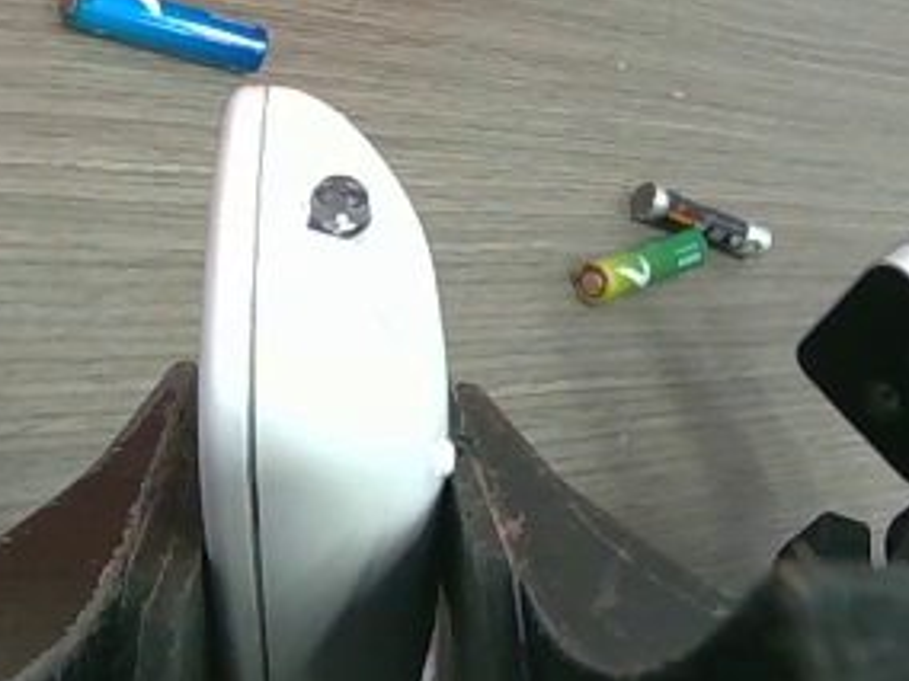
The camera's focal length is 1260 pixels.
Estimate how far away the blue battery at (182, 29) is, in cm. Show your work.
True span ≈ 4.3 cm
Edges: (69, 0), (267, 52)
Span in the image = √((267 - 69)² + (52 - 0)²) = 205 px
Depth = focal length · true span / span in the image = 1260 · 4.3 / 205 = 26.4 cm
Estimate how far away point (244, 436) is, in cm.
9.6
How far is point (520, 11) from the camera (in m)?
0.341
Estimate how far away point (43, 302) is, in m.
0.222
